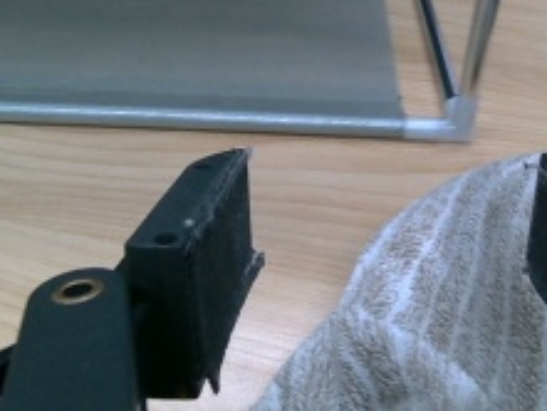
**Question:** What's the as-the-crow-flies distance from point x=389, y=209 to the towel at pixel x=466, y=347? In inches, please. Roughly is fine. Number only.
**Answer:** 4

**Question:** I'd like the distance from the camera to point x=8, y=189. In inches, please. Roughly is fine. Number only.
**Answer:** 10

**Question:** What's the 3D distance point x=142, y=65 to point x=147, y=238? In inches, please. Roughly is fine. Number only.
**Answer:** 10

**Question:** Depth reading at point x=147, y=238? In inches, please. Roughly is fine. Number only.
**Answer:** 3

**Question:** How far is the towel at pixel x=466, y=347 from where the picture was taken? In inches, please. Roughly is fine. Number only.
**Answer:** 5

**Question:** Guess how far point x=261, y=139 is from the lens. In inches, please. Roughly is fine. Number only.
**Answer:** 11

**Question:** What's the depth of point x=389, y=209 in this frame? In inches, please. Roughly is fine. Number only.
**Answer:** 9

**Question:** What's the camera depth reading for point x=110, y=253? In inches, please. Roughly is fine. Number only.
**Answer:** 9

